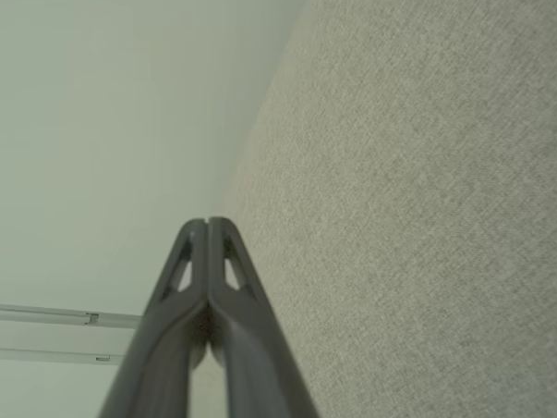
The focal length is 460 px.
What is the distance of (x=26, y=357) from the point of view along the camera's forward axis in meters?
1.134

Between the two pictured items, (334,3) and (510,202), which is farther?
(334,3)

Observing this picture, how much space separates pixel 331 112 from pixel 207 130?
556 millimetres

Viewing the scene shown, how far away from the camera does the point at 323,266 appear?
0.973 feet

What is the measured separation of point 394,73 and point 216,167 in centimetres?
67.9

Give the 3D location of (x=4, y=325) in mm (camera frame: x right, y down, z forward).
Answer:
(-742, 321, 1141)

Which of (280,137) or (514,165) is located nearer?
(514,165)

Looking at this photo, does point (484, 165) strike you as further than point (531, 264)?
Yes

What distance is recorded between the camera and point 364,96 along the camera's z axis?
0.285m

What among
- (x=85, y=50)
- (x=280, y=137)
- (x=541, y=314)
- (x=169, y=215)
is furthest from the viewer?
(x=169, y=215)

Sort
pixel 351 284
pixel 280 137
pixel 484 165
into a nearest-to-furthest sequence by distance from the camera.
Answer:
pixel 484 165 < pixel 351 284 < pixel 280 137

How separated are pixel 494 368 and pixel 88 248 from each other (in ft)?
3.271

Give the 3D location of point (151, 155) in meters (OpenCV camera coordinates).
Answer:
(-0.248, -0.104, 0.867)

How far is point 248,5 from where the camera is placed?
2.266ft

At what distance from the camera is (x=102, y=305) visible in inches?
47.31

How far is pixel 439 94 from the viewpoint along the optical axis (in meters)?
0.226

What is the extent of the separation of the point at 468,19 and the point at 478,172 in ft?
0.230

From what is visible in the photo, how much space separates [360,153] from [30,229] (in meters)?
0.915

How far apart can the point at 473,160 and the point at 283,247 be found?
0.179m

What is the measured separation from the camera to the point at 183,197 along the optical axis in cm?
95.8

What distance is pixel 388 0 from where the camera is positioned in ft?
0.915

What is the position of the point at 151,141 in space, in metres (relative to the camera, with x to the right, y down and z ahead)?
(-0.241, -0.128, 0.843)

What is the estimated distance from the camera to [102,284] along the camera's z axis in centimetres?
113.7
